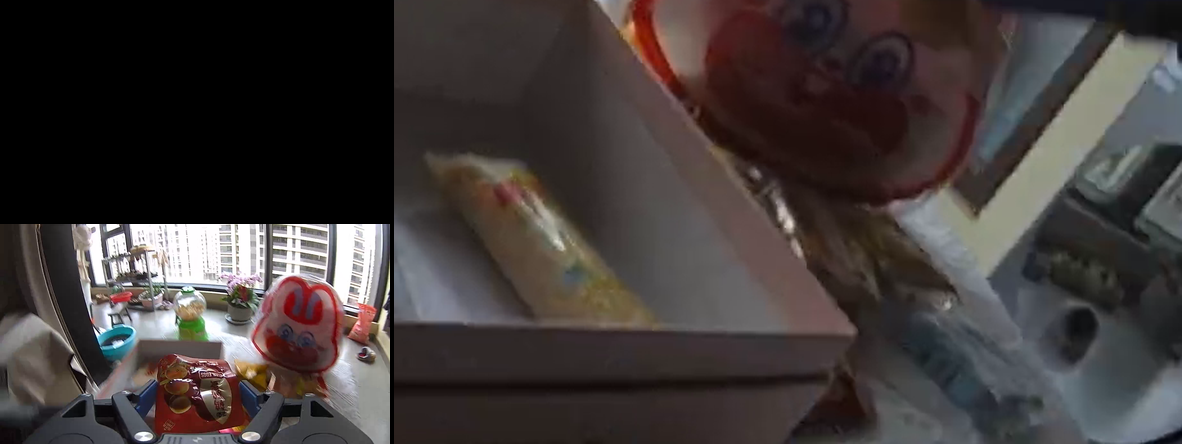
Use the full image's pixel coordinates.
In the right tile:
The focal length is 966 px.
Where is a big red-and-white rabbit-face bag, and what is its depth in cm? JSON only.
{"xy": [823, 51], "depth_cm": 46.8}
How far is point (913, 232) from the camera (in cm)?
58.0
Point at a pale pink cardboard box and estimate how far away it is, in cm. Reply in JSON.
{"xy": [463, 421], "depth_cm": 20.4}
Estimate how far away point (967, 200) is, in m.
1.978
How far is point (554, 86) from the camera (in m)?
0.383
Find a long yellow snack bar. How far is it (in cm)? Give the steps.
Pixel: (540, 238)
Opposite edges: (504, 276), (568, 220)
Apparent size = sqrt((568 - 504)**2 + (276 - 220)**2) = 85 px
Actual size ~ 2.8 cm
Depth = focal length * actual size / apparent size = 966 * 2.8 / 85 = 31.8 cm
